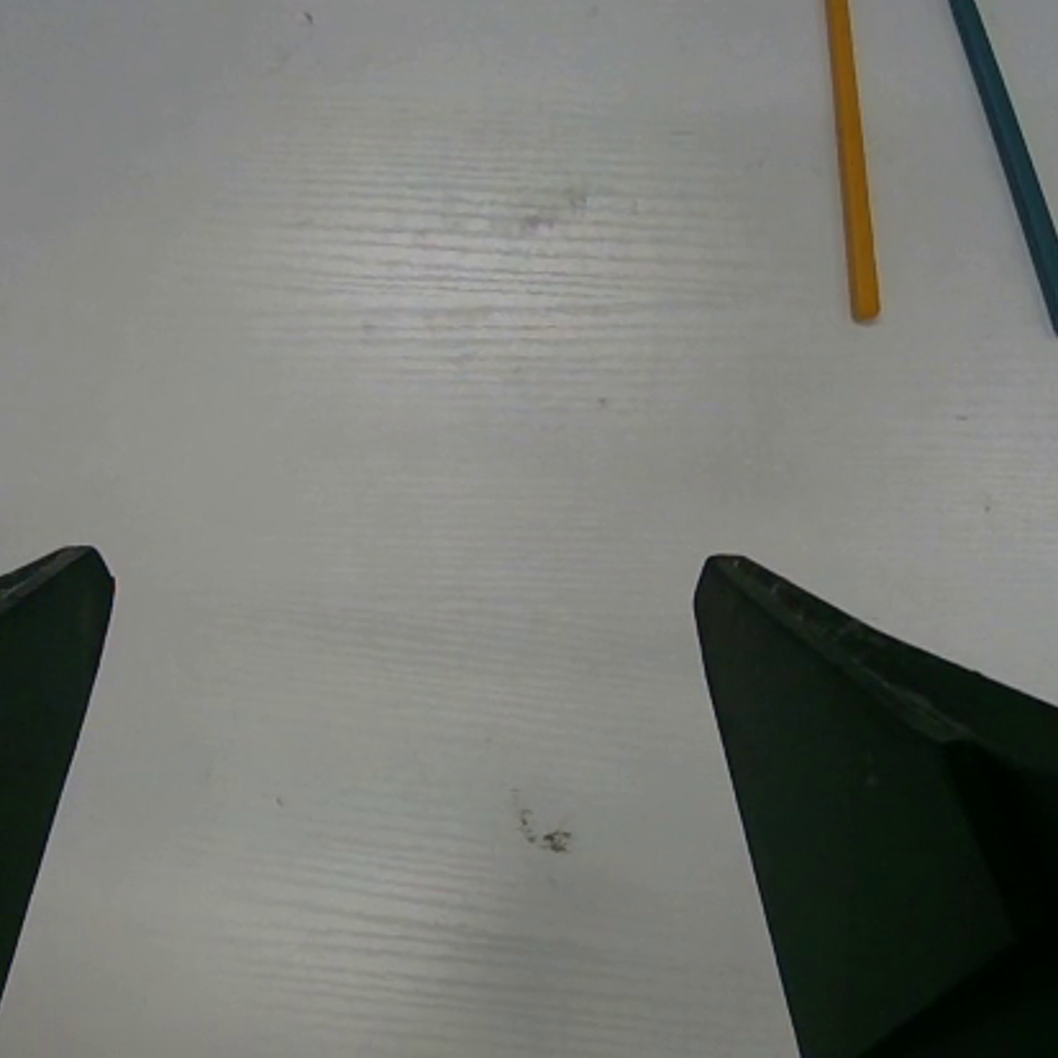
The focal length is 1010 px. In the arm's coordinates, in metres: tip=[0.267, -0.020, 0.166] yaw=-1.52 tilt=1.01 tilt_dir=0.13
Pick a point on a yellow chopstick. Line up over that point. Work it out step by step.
Yellow chopstick: pixel (844, 65)
Going straight down, the gripper lands at: (486, 576)
Error right in the picture ≈ 0.107 m
Error up in the picture ≈ 0.151 m
Picture right, in the arm's axes = (cos(yaw), sin(yaw)) = (cos(-1.52), sin(-1.52)) = (0.051, -0.999)
Picture up, in the arm's axes = (-sin(yaw), cos(yaw)) = (0.999, 0.051)
Move = error right · picture right + error up · picture up = 0.107 · (0.051, -0.999) + 0.151 · (0.999, 0.051) = (0.156, -0.099) m
Target = tip + move = (0.267, -0.020) + (0.156, -0.099) = (0.423, -0.119) m
Length of the move = √(0.156² + (-0.099)²) = 0.185 m
Lined up before moving (within 0.02 m)? 0.185 ≥ 0.02, so no
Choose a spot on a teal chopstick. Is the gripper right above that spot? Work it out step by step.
Teal chopstick: pixel (1038, 224)
Going straight down, the gripper lands at: (486, 576)
Error right in the picture ≈ 0.158 m
Error up in the picture ≈ 0.100 m
Picture right, in the arm's axes = (cos(yaw), sin(yaw)) = (cos(-1.52), sin(-1.52)) = (0.051, -0.999)
Picture up, in the arm's axes = (-sin(yaw), cos(yaw)) = (0.999, 0.051)
Move = error right · picture right + error up · picture up = 0.158 · (0.051, -0.999) + 0.100 · (0.999, 0.051) = (0.108, -0.153) m
Target = tip + move = (0.267, -0.020) + (0.108, -0.153) = (0.375, -0.173) m
Length of the move = √(0.108² + (-0.153)²) = 0.187 m
Lined up (within 0.02 m)? 0.187 ≥ 0.02, so no
